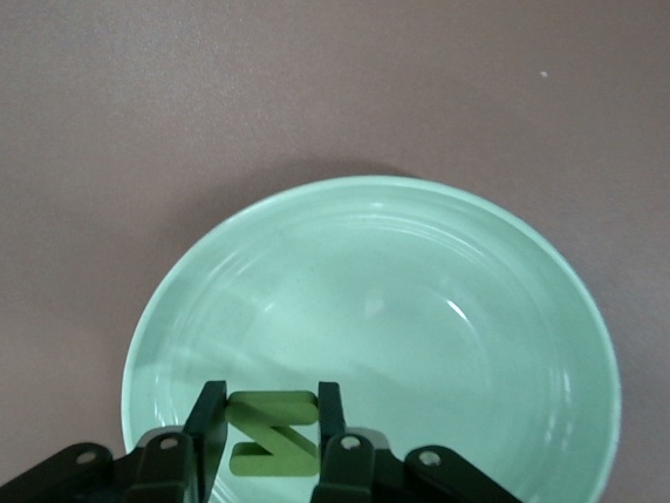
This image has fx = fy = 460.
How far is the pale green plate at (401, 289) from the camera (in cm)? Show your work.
Real size ≈ 18.3 cm
Edge pixels: (154, 292), (618, 377)
Apparent size = √((618 - 154)² + (377 - 292)²) = 472 px
Depth = focal length · real size / apparent size = 460 · 18.3 / 472 = 17.8 cm
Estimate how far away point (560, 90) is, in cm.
18.5
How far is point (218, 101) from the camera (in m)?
0.19
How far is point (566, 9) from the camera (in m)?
0.18
